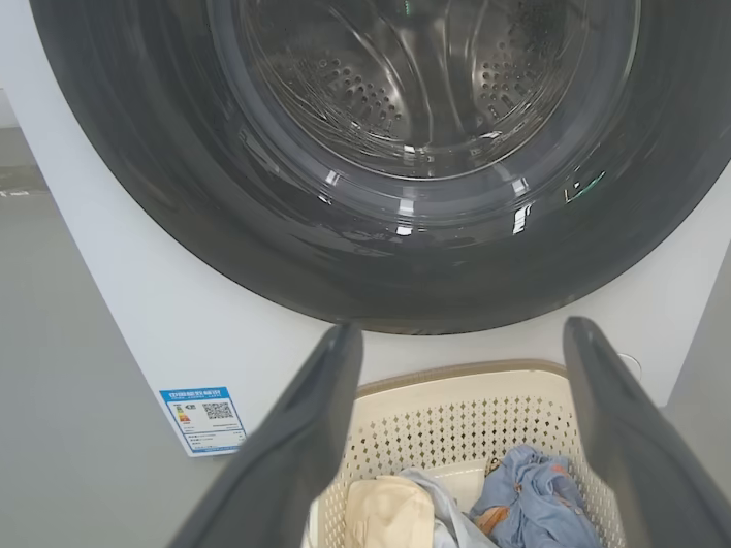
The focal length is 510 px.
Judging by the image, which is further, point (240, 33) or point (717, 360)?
point (717, 360)

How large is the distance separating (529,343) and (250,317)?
0.911 feet

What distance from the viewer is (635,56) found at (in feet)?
1.104

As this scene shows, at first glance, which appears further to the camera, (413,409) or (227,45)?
(413,409)

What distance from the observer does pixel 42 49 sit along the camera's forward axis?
0.370m

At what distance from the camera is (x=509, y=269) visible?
1.399 feet

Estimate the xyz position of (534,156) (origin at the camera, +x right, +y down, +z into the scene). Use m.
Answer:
(0.147, -0.103, 0.428)

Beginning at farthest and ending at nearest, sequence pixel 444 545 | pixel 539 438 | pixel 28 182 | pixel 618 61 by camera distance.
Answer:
pixel 28 182 → pixel 539 438 → pixel 444 545 → pixel 618 61

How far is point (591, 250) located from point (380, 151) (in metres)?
0.201

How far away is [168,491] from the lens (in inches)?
24.71

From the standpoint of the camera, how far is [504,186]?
17.36 inches

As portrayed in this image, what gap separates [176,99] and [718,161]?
398mm

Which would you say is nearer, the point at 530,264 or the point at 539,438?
the point at 530,264

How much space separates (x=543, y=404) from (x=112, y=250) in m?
0.438

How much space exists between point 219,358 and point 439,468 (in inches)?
10.56

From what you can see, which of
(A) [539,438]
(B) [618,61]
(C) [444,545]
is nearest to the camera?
(B) [618,61]

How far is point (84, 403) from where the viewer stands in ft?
2.474

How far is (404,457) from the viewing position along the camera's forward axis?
0.578m

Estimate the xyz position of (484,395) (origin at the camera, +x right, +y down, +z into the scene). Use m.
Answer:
(0.129, 0.134, 0.551)

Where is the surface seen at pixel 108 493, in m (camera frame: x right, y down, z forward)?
(-0.277, 0.242, 0.638)

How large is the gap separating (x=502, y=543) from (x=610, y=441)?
18.46 inches

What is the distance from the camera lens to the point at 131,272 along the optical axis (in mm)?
479

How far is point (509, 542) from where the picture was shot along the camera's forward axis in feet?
1.538
